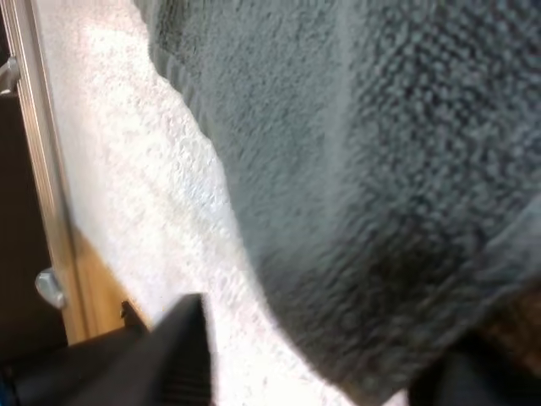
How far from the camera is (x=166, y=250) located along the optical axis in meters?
0.285

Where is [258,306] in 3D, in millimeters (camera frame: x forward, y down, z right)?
(207, 39, -7)

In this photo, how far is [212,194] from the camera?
22.0 centimetres

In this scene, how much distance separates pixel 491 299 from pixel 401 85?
0.046 meters

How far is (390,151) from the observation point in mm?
110

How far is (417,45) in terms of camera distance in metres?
0.105

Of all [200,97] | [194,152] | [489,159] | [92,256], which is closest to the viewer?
[489,159]

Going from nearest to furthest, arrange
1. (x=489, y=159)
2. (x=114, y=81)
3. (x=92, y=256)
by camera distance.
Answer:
(x=489, y=159), (x=114, y=81), (x=92, y=256)

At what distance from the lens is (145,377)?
8.4 centimetres

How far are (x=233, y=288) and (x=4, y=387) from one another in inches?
7.85

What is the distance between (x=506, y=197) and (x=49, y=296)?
1.805ft

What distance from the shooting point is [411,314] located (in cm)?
10.8

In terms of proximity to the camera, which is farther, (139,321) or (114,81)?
(139,321)

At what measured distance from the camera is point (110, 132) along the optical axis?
1.066 feet

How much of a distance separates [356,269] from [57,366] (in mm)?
288

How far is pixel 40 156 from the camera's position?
0.477 metres

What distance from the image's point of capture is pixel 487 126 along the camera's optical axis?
10.0cm

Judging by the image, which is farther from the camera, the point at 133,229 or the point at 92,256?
the point at 92,256

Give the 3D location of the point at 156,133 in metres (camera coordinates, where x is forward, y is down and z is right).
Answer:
(0.259, -0.039, -0.060)

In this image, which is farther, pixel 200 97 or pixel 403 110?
pixel 200 97

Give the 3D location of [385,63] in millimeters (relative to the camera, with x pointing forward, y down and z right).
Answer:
(109, -31, 23)

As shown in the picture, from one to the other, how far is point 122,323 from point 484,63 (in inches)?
14.47
